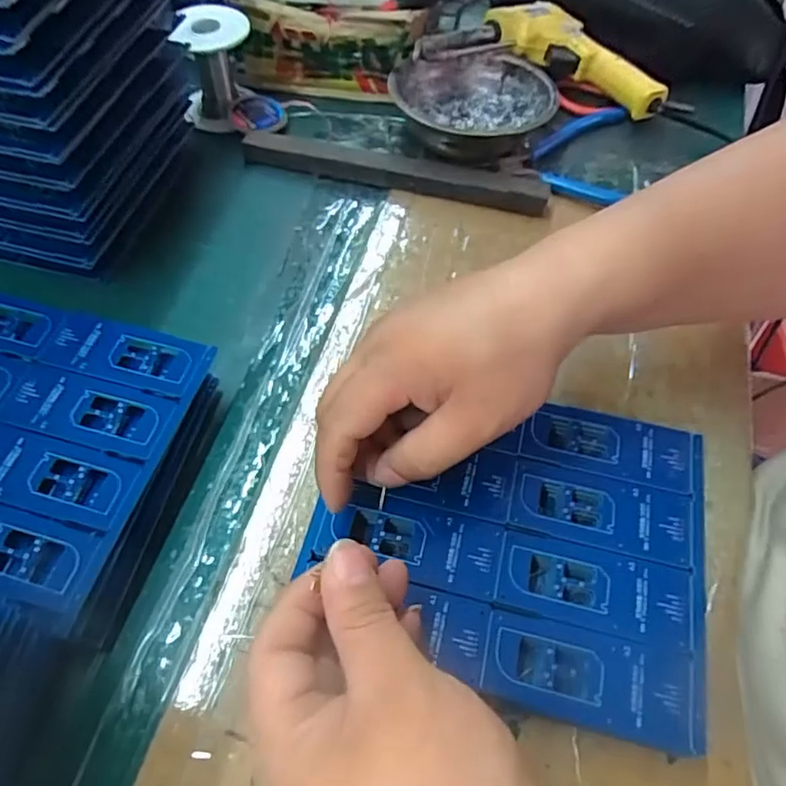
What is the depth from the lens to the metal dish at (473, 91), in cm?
48.0
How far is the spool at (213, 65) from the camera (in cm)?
48.1
